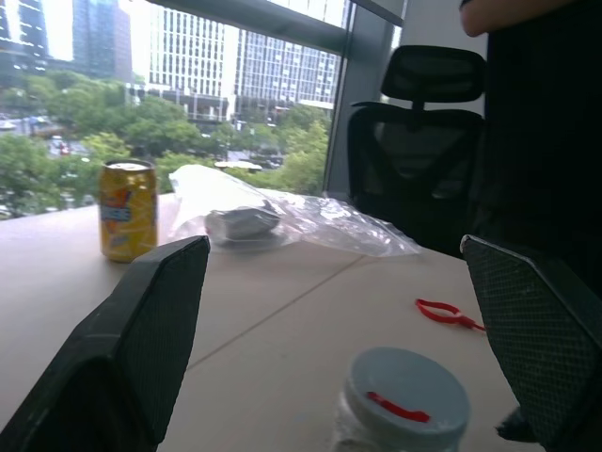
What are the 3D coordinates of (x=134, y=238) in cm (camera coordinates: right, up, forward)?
(-19.1, -1.4, 42.9)

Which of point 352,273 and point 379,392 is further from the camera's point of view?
point 352,273

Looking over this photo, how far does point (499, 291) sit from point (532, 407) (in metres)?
0.024

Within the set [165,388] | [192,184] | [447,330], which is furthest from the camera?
[192,184]

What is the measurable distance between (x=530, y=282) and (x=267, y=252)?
444 mm

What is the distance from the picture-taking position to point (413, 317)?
0.392 metres

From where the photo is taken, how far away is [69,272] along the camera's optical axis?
39.0 cm

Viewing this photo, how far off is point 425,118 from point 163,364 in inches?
41.82

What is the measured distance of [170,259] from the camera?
77 mm

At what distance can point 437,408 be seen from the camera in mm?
158

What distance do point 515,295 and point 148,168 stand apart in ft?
1.410

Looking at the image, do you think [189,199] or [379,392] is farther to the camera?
[189,199]

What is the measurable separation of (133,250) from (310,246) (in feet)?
0.800

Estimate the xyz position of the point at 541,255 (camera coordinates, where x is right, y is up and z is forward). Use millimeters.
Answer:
(50, -6, 76)

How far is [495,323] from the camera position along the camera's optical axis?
85mm

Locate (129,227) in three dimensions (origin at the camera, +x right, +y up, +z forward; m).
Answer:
(-0.194, -0.001, 0.423)

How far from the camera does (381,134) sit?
1.042m

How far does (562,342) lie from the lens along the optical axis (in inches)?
2.51

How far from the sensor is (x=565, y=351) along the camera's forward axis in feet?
0.205

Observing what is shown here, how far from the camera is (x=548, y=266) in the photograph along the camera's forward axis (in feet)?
0.237

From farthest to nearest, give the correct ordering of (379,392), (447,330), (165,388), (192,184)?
(192,184) > (447,330) > (379,392) > (165,388)

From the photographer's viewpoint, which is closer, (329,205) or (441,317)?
(441,317)

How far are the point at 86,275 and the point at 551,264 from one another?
1.390ft
